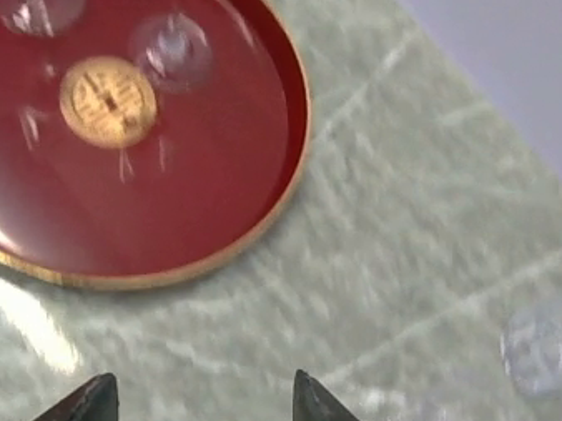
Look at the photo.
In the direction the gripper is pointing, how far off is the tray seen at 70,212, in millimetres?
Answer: around 263 millimetres
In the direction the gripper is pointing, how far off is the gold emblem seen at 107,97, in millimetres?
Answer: around 352 millimetres
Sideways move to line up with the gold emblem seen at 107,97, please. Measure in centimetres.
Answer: 8.6 centimetres left
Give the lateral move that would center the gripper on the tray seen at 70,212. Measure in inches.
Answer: 4.1 inches left
